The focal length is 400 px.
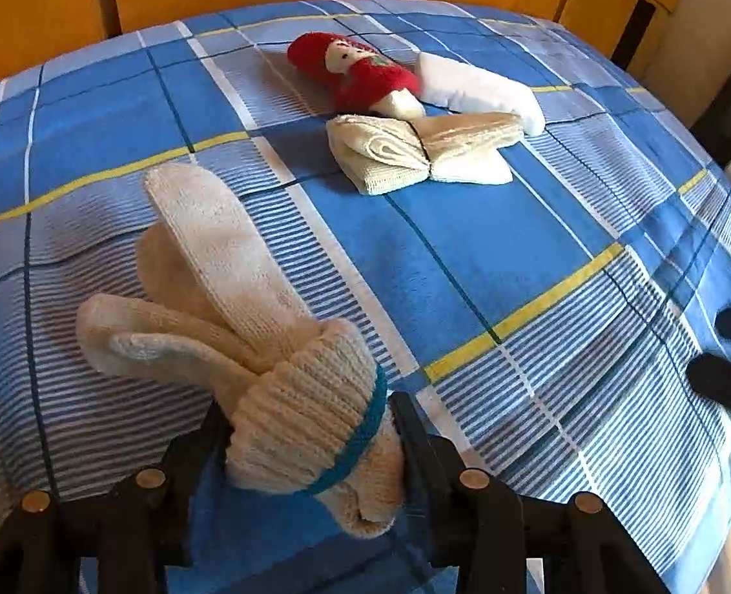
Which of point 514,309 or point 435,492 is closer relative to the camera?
point 435,492

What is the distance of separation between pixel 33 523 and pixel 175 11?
433mm

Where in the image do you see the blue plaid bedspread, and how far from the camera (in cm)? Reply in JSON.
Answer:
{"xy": [475, 261], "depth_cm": 18.1}

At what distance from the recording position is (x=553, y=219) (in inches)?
8.34

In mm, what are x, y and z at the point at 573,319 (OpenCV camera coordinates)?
(101, 11, 173)

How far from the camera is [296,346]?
0.094 m

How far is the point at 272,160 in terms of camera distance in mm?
192

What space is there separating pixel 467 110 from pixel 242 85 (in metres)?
0.153

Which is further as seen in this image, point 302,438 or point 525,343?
point 525,343

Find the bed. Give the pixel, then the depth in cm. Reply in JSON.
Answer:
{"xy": [507, 261], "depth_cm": 18.5}

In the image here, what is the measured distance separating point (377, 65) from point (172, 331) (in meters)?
0.187

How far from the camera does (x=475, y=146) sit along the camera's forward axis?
0.618 feet

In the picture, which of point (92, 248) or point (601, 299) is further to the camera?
point (601, 299)

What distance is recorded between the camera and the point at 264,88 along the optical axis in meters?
0.226

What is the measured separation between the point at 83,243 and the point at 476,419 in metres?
0.180

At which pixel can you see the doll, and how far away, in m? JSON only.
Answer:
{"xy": [352, 68], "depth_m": 0.203}

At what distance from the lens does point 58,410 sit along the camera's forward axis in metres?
0.103

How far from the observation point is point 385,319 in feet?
0.509

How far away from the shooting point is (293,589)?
0.095 m

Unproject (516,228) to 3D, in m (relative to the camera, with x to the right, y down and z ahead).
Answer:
(0.081, -0.036, 0.200)

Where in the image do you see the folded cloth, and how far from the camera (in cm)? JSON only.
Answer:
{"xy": [417, 152], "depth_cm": 18.6}

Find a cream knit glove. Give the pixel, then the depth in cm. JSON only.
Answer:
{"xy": [249, 339], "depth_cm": 9.4}
